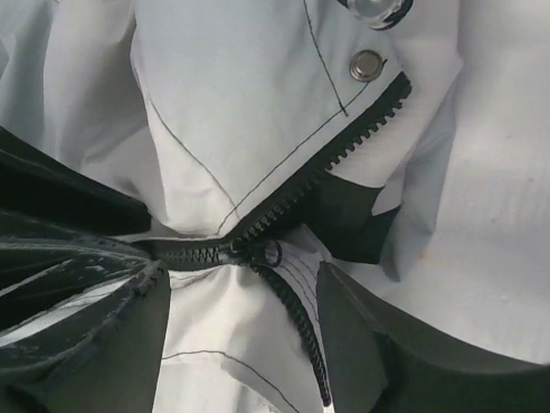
Question: Depth-wise, which is further back, the dark zipper at (x=244, y=249) or the metal snap?
Answer: The dark zipper.

